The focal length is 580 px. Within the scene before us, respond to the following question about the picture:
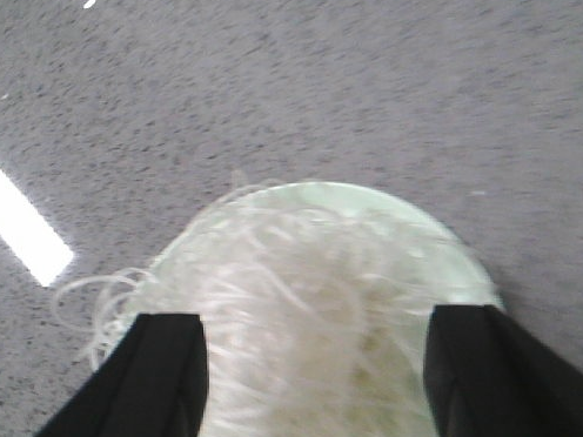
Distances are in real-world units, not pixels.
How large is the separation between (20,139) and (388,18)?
0.244m

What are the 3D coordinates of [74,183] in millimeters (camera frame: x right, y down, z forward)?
(-130, -21, 349)

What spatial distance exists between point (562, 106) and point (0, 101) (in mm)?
349

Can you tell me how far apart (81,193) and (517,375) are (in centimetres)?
30.4

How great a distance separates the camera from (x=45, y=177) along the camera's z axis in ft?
1.171

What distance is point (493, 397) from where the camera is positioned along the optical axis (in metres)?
0.085

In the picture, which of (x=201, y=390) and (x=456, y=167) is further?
(x=456, y=167)

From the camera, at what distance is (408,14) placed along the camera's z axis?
340 mm

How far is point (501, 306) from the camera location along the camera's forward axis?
24.1 centimetres

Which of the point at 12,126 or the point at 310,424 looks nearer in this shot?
the point at 310,424

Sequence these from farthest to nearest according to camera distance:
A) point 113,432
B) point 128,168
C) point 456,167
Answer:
1. point 128,168
2. point 456,167
3. point 113,432

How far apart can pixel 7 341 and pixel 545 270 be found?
0.275 m

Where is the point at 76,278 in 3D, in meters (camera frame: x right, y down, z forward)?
(-0.117, 0.033, 0.322)

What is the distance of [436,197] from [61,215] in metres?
0.214

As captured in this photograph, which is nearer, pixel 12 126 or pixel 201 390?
pixel 201 390

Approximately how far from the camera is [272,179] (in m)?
0.318

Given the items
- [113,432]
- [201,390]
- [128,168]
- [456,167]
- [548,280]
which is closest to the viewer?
[113,432]

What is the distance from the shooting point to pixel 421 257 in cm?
26.9

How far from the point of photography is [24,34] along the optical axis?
415 millimetres

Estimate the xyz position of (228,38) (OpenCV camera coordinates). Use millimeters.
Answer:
(-40, -115, 367)

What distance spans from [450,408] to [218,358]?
0.199 meters

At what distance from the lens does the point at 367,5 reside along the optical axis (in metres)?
0.350

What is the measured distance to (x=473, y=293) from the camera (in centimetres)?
25.1
